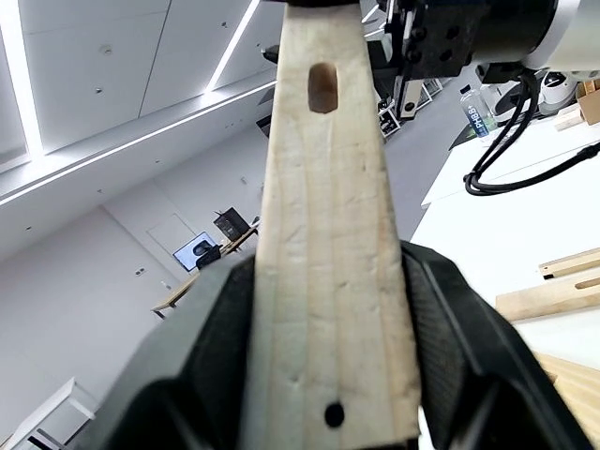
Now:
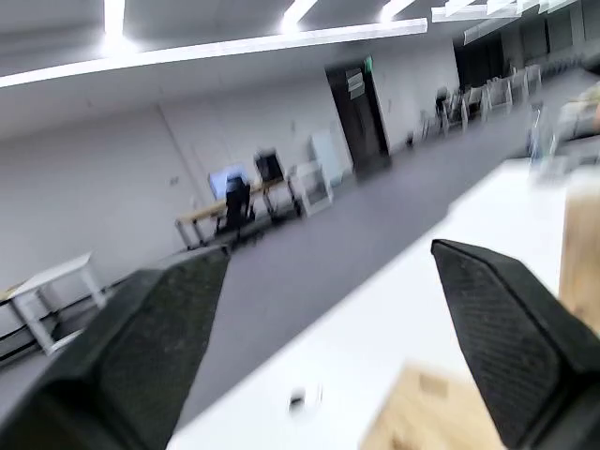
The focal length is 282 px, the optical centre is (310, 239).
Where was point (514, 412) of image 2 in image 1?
on the gripper
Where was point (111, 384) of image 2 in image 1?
on the gripper
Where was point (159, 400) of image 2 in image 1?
on the gripper
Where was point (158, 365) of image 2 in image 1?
on the gripper
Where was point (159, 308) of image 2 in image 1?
on the gripper
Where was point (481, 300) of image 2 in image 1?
on the gripper
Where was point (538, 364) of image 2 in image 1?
on the gripper
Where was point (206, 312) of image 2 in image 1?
on the gripper
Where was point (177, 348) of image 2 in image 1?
on the gripper
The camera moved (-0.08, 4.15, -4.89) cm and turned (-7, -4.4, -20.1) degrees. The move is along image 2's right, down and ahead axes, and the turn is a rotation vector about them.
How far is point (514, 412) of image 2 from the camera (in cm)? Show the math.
Match in image 1: it moves with the camera, so can't triangulate
Depth by eye: about 6.1 cm
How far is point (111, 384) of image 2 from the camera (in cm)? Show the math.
Match in image 1: it moves with the camera, so can't triangulate
Depth by eye: about 4.9 cm
